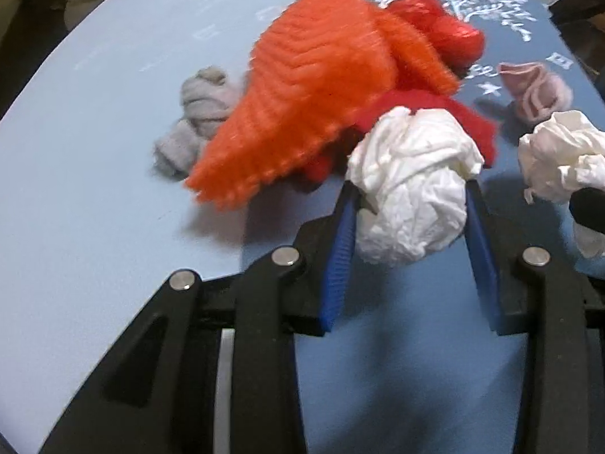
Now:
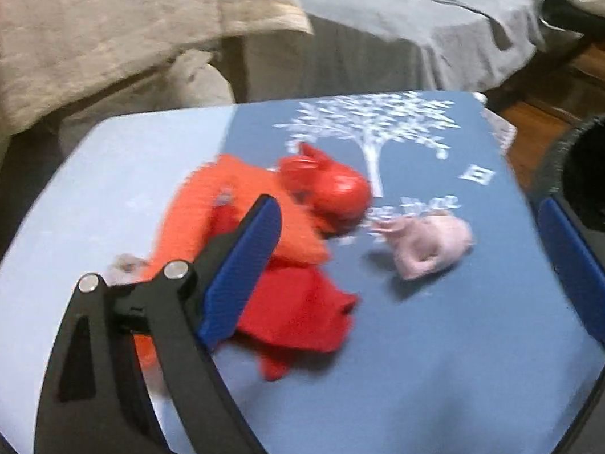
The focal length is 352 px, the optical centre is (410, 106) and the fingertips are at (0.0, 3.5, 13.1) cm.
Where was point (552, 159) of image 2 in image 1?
out of view
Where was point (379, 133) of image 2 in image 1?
[466, 8]
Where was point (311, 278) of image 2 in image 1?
[444, 102]
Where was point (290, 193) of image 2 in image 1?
[412, 26]
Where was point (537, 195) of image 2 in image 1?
out of view
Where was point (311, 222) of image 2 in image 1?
[436, 55]
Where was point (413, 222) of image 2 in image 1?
[539, 68]
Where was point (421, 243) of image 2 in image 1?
[545, 89]
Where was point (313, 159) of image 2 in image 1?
[427, 5]
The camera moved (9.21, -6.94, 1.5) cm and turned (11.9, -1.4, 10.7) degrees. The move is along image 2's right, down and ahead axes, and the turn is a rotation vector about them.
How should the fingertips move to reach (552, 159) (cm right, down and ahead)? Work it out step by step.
In image 1: out of view, so can't triangulate
Depth by eye: about 31.6 cm
Right of the camera: about 13.6 cm
Down from the camera: about 5.1 cm
From the fingertips = (right, down, depth) - fingertips = (13.6, 5.1, 31.6) - (0.0, 3.5, 13.1) = (13.6, 1.6, 18.5) cm
Between the fingers? no
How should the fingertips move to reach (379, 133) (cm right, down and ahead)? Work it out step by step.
In image 1: (466, 8)
Lens distortion: small
Corrected for the turn = (466, 8) rotated by (-11.9, 1.4, -10.7) degrees = (461, 74)
Parallax in x = 461 - 379 = 82 px
Pixels from centre = 461 - 410 = 51 px
Depth = (focal length * move right - pixels from centre * move ahead) / parallax = (352 * 9.21 - 51 * 1.5) / 82 = (3241.92 - 76.5) / 82 = 3165.42 / 82 = 38.6 cm
Right of the camera = (x - centre x) * depth / focal length = (379 - 410) * 38.6 / 352 = -3.4 cm
Down from the camera = (y - centre y) * depth / focal length = (133 - 106) * 38.6 / 352 = 3.0 cm
From the fingertips = (right, down, depth) - fingertips = (-3.4, 3.0, 38.6) - (0.0, 3.5, 13.1) = (-3.4, -0.5, 25.5) cm
Between the fingers? no
